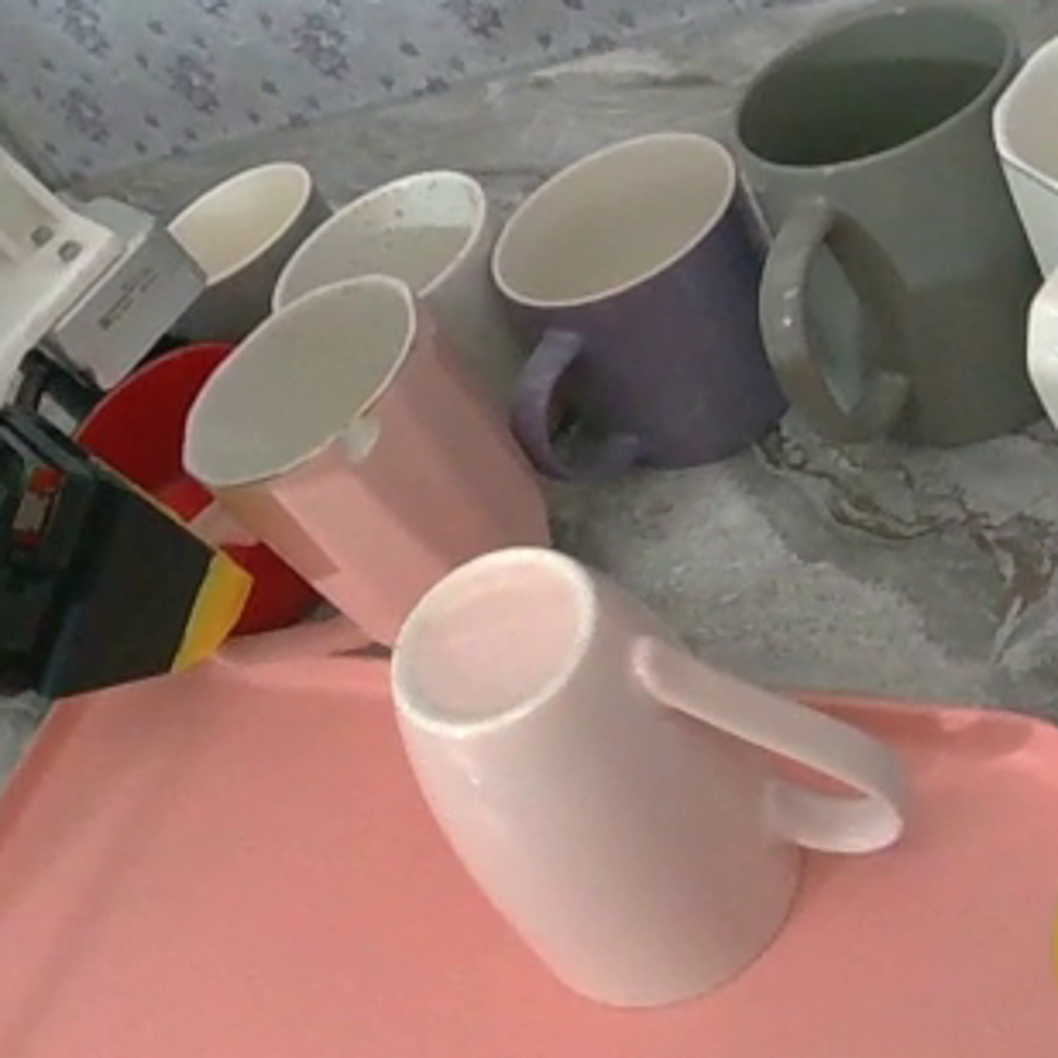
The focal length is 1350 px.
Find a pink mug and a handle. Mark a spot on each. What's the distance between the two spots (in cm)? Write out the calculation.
Pink mug: at (348, 437), depth ≈ 37.2 cm
Handle: at (812, 231), depth ≈ 36.0 cm
Gap across the image ≈ 13.7 cm
Depth gap = 37.2 - 36.0 = 1.2 cm
Straight-line distance = sqrt(gap across the image^2 + depth gap^2) = sqrt(13.7^2 + 1.2^2) = 13.8 cm
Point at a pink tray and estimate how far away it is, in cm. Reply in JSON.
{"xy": [211, 973], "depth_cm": 40.9}
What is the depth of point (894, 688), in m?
0.368
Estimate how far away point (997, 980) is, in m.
0.298
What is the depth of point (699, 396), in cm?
44.2
